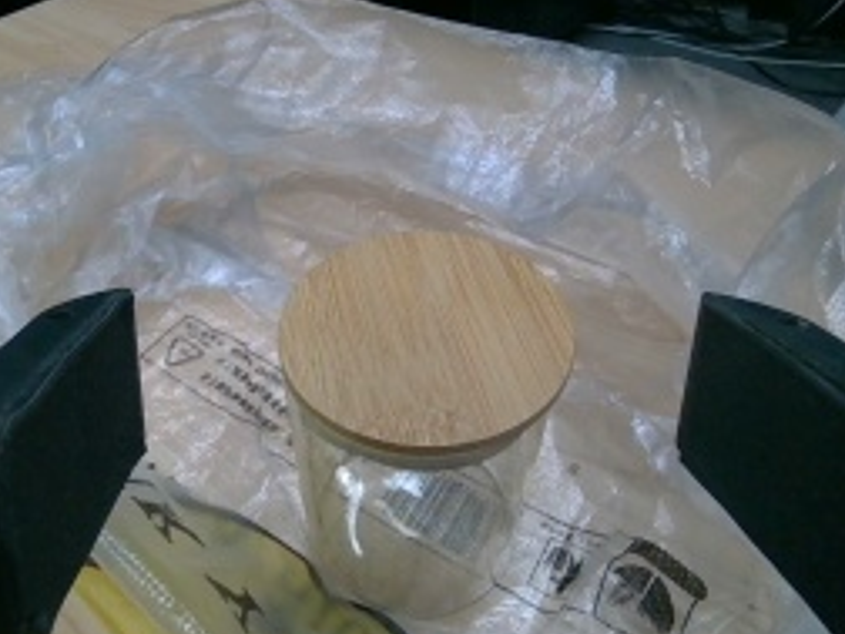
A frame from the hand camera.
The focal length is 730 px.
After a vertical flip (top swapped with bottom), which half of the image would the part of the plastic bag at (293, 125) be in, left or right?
left
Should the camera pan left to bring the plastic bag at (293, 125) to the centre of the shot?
yes
